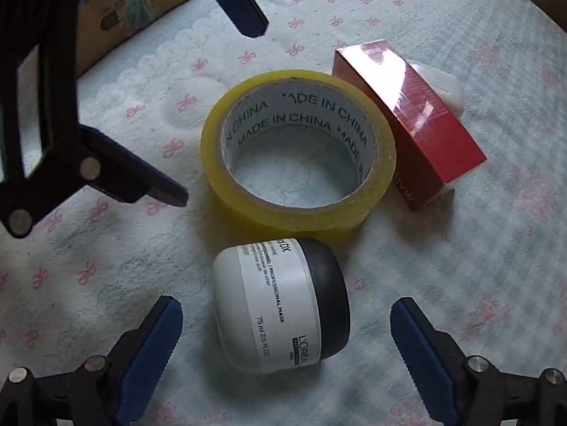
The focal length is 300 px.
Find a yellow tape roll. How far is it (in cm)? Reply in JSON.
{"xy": [298, 151], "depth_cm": 17.8}
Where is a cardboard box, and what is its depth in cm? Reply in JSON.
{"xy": [127, 8], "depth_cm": 19.1}
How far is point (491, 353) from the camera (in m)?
0.135
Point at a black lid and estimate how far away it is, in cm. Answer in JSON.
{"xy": [330, 301], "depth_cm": 10.2}
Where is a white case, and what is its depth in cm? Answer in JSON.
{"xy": [443, 87], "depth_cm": 17.9}
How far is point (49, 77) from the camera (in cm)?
5.9
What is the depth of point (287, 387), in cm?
12.9
